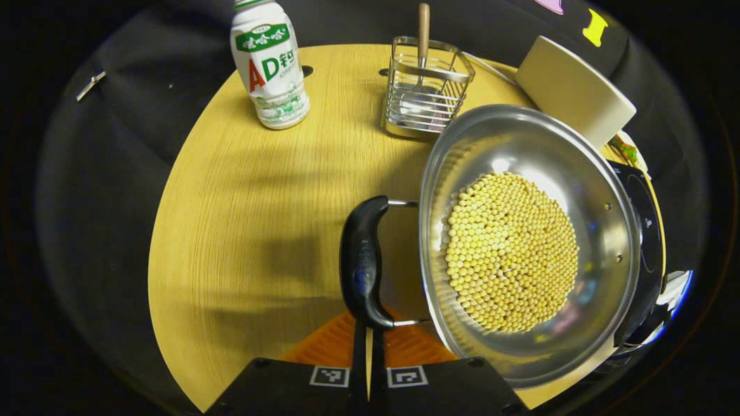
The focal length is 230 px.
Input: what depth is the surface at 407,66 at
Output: About 14.2 cm from the camera.
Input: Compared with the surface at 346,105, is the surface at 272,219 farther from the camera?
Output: no
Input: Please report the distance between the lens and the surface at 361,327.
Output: Around 10.7 cm.
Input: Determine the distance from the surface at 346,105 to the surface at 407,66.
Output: Estimated: 13.0 cm.
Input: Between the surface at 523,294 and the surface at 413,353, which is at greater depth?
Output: The surface at 523,294 is the farther one.
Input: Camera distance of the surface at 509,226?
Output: It's 18.9 cm away.
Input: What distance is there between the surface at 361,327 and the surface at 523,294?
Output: Around 15.3 cm, point to point.
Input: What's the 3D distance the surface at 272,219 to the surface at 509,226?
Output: roughly 21.8 cm
